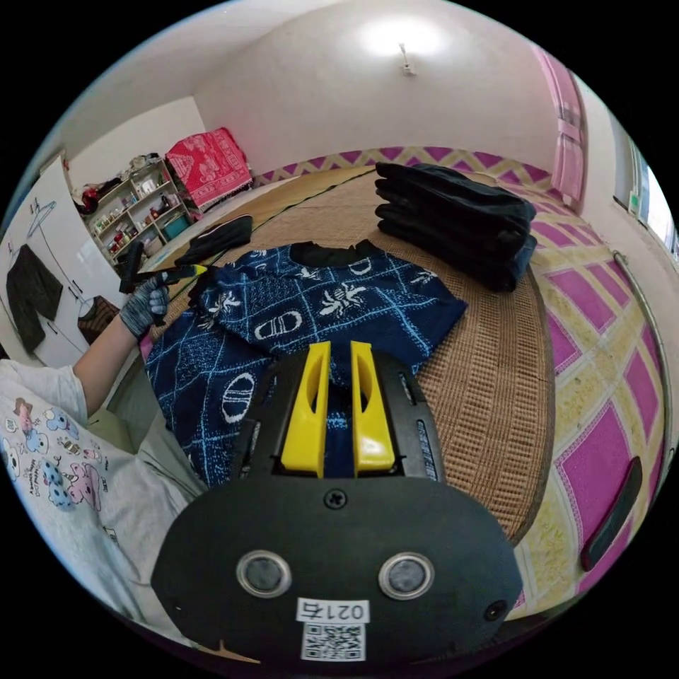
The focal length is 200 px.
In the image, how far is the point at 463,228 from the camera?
0.27 meters

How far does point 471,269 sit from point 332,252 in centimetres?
28.4

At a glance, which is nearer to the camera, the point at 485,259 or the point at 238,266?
the point at 485,259

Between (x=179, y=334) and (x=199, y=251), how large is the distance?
0.47 meters

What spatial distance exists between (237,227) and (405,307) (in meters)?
0.77

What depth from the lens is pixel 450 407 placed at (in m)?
0.19

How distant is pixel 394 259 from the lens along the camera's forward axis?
1.147 feet

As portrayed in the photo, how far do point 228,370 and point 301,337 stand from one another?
127 millimetres

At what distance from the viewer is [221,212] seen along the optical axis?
1.47 meters

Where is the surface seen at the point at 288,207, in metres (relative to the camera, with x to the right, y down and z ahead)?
(-0.247, -0.643, 0.789)

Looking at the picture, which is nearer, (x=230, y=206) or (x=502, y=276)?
(x=502, y=276)

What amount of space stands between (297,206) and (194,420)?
0.92m

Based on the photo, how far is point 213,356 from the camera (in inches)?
11.82

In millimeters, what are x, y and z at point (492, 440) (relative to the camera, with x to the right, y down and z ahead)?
(158, 99, 160)

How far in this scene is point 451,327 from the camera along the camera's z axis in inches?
9.57

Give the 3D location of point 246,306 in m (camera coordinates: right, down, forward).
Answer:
(-0.175, -0.071, 0.340)

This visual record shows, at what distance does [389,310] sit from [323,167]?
2.29 meters

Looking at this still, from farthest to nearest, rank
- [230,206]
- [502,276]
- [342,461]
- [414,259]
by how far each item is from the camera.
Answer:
1. [230,206]
2. [414,259]
3. [502,276]
4. [342,461]

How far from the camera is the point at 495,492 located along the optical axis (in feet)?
0.42

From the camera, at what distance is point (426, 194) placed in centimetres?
30.4

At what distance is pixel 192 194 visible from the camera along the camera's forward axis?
1.54m

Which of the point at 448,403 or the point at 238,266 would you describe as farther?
the point at 238,266

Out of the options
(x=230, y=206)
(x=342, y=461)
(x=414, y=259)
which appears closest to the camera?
(x=342, y=461)
